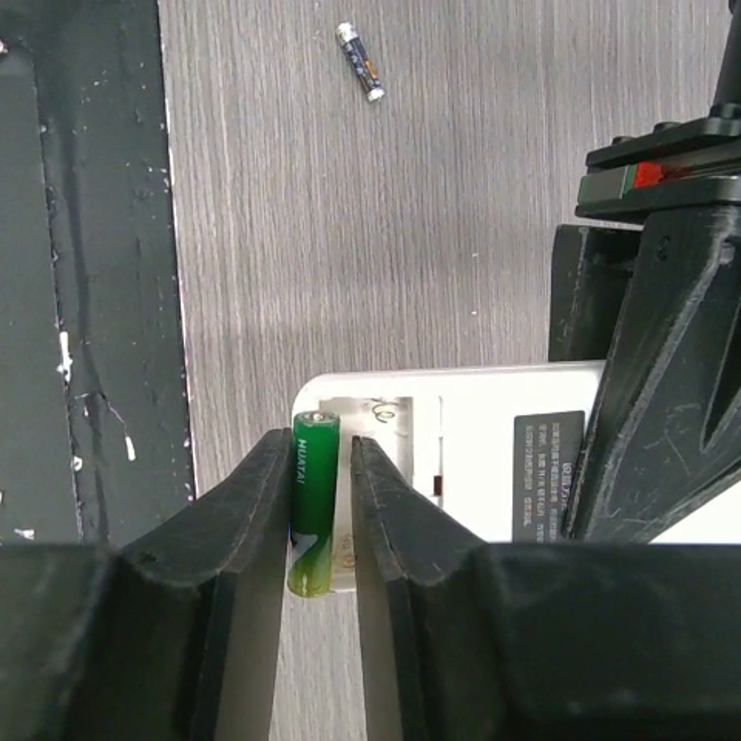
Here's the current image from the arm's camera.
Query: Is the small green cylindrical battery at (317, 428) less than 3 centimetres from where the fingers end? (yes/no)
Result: yes
